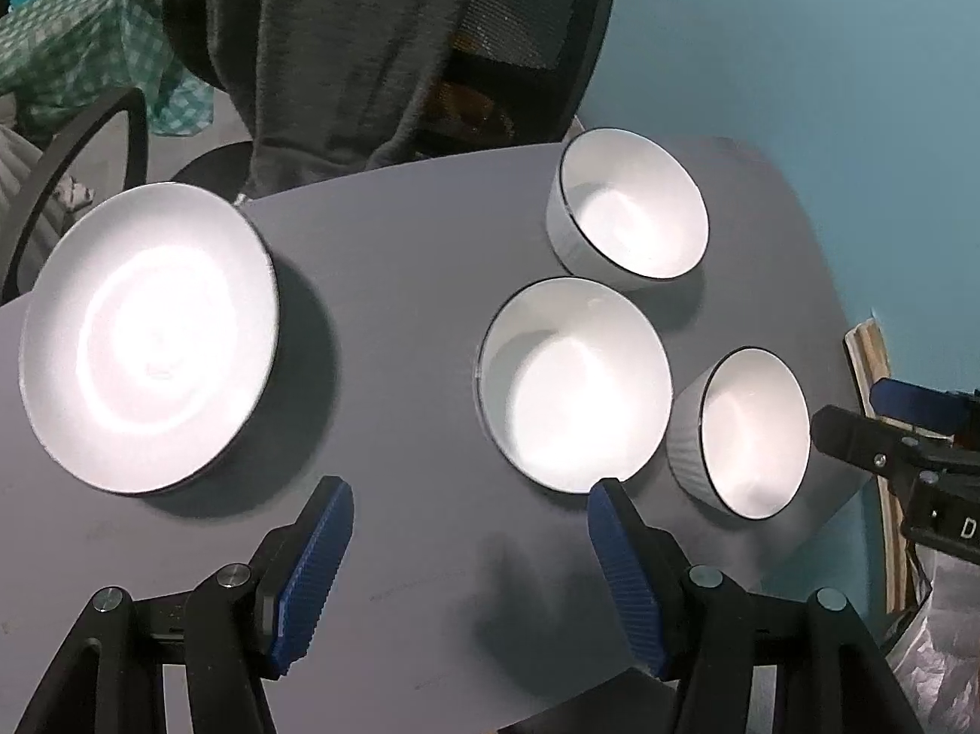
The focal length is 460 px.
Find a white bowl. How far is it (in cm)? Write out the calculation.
Location: (573, 375)
Endpoints: (482, 414), (664, 352)
Span in the image = √((664 - 482)² + (414 - 352)²) = 192 px
True span ≈ 10.2 cm
Depth = focal length · true span / span in the image = 460 · 10.2 / 192 = 24.4 cm
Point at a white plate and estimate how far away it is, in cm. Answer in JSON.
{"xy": [150, 328], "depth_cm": 21.7}
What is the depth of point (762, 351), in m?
0.24
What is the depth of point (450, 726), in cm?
21.3
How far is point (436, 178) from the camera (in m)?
0.28
